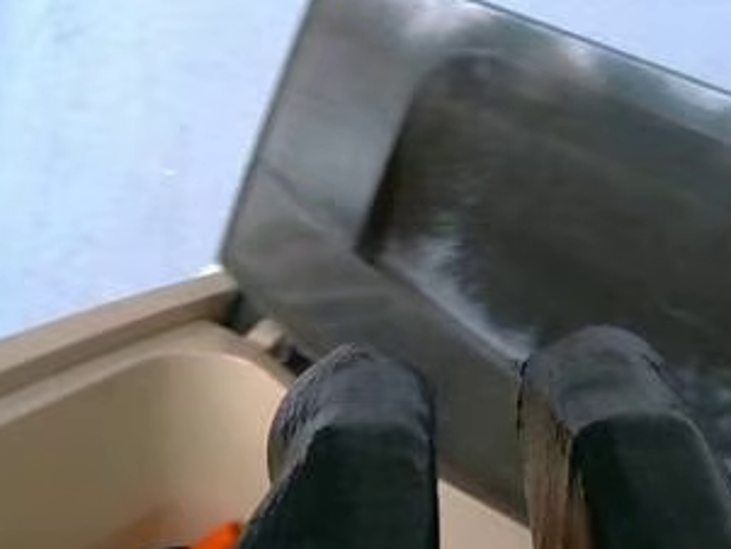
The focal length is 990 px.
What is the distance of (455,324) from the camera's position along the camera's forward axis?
38.3 cm

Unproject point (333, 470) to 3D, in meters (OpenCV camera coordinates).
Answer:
(-0.002, 0.014, 0.069)

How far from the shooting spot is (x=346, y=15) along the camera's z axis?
15.01 inches

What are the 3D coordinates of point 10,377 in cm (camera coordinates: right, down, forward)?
(-11.6, 3.4, 32.9)

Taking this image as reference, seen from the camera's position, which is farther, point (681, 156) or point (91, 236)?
point (91, 236)

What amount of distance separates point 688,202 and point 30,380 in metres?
0.238

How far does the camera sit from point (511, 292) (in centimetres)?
37.7

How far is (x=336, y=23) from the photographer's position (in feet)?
1.256

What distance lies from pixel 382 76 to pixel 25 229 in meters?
0.464

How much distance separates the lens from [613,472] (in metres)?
0.069

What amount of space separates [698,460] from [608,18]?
46.9cm

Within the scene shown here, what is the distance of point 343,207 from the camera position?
39.7cm

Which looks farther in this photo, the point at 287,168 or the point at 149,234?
the point at 149,234

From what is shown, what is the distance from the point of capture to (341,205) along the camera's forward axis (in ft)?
1.302

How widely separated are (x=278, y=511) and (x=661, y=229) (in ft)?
1.025

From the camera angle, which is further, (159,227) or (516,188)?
(159,227)

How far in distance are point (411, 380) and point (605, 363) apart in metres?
0.017

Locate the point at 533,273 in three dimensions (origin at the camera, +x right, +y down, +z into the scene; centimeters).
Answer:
(6.4, -0.1, 37.3)

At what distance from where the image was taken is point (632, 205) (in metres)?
0.359

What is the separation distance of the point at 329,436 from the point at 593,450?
1.9 centimetres

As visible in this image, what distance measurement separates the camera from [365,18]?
1.245 feet
